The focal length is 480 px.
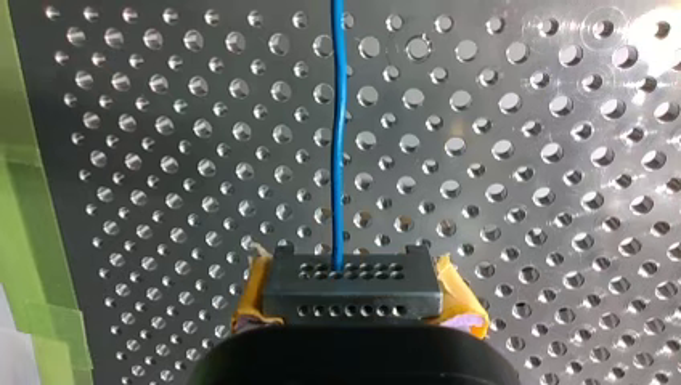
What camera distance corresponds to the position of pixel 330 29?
0.20m

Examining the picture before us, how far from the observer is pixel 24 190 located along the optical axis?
0.884 feet

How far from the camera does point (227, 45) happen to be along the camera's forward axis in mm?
217

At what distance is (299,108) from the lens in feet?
0.73

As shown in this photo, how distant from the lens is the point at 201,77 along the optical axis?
0.23 m

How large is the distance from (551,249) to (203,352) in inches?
8.04

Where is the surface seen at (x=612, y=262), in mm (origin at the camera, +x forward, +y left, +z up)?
(221, -123, -26)

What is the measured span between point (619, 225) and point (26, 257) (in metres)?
0.32

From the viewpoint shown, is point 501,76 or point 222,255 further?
point 222,255

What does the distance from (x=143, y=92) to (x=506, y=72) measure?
0.17m

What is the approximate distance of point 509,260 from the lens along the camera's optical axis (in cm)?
23.0

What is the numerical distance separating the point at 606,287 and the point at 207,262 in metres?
0.20

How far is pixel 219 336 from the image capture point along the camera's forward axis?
285mm

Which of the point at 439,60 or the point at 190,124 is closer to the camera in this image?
the point at 439,60

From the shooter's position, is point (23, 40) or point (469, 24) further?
point (23, 40)

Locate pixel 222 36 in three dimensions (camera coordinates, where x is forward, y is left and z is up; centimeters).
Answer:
(21.5, 5.3, 7.6)

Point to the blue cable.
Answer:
(338,145)

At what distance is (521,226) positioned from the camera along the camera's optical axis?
0.22 metres
